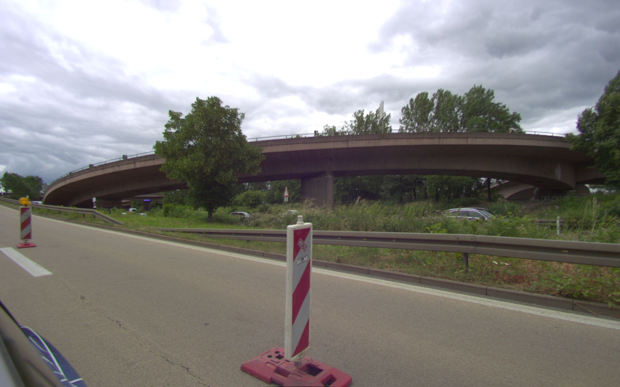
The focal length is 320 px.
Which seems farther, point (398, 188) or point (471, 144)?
point (398, 188)

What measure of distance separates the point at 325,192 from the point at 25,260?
2849 cm

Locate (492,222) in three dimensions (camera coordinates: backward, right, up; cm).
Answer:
(-1080, 628, -98)

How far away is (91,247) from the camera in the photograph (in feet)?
31.9

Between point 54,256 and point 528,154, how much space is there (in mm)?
45859

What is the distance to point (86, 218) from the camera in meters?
19.2

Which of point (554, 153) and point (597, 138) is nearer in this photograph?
point (597, 138)

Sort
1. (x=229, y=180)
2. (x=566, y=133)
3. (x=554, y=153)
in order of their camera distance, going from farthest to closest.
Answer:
(x=554, y=153) → (x=566, y=133) → (x=229, y=180)

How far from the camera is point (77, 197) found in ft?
188

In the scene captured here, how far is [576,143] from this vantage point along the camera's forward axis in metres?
37.3

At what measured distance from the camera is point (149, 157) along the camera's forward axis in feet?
115

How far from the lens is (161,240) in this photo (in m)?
11.1

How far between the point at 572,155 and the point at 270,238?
166 ft

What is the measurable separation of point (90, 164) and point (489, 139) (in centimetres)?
4837

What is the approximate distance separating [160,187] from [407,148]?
98.4ft

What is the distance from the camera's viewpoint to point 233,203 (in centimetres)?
2010

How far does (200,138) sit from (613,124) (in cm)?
3917

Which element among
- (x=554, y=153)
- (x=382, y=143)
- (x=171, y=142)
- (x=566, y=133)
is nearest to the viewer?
(x=171, y=142)

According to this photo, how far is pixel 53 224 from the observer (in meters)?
18.3

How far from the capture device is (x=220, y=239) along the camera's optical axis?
9.99 meters

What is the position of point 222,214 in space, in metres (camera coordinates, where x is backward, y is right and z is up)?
(-22.57, -5.75, -1.49)

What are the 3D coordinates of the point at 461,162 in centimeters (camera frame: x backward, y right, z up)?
(-3618, 1754, 330)
